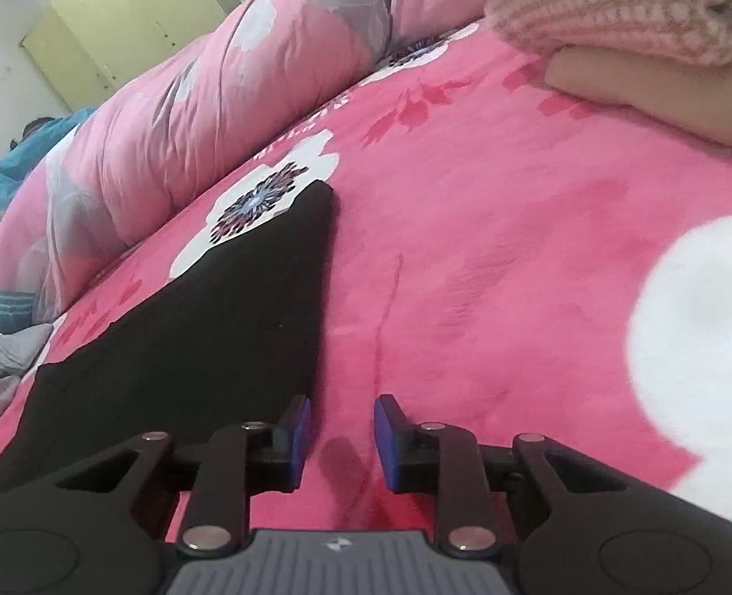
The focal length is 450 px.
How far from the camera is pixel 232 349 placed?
0.25 metres

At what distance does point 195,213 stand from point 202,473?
2.069ft

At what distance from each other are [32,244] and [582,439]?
36.90 inches

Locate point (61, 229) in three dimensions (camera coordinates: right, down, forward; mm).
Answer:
(-546, -126, 669)

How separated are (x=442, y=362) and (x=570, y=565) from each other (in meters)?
0.12

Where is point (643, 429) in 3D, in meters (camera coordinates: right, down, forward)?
(0.077, 0.036, 0.103)

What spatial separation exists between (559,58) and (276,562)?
0.36 meters

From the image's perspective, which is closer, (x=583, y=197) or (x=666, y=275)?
(x=666, y=275)

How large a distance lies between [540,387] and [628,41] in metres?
0.18

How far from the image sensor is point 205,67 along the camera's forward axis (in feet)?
2.08

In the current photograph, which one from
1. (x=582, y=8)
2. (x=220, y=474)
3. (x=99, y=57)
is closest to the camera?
(x=220, y=474)

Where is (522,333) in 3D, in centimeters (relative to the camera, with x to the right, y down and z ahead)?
(5.7, 1.3, 15.8)

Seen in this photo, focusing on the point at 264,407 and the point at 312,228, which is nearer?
the point at 264,407

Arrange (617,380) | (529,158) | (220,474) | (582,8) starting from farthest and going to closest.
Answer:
(529,158)
(582,8)
(617,380)
(220,474)

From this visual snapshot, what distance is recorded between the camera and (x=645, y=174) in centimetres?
18.2

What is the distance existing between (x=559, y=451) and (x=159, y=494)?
0.08m

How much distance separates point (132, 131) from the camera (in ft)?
2.08

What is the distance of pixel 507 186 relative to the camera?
0.812 feet

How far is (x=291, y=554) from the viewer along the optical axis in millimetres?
53

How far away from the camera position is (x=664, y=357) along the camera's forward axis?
0.376ft

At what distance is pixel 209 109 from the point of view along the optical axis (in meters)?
0.63

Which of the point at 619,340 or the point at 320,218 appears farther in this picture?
the point at 320,218

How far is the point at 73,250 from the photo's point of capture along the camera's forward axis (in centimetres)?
69.7
